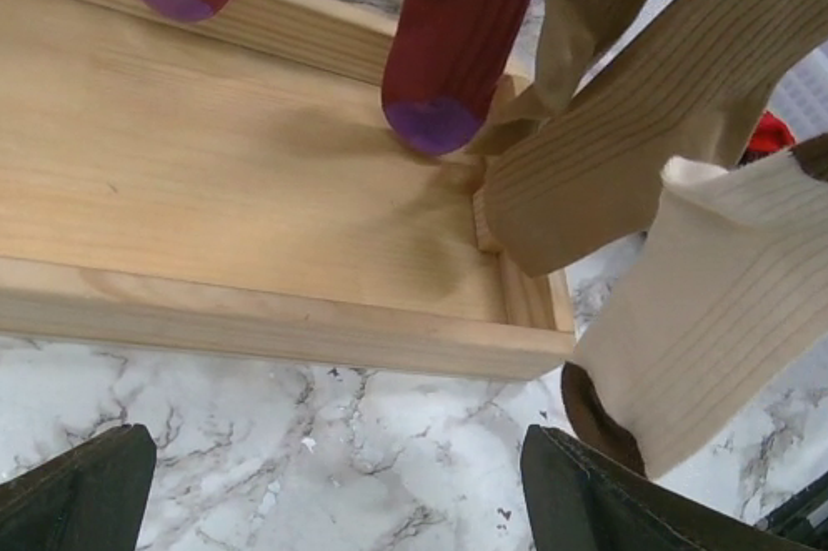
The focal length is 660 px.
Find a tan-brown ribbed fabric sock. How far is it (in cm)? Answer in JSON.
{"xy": [687, 89], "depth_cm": 28.0}
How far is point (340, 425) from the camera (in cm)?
37.9
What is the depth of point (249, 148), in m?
0.411
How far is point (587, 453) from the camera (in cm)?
12.1
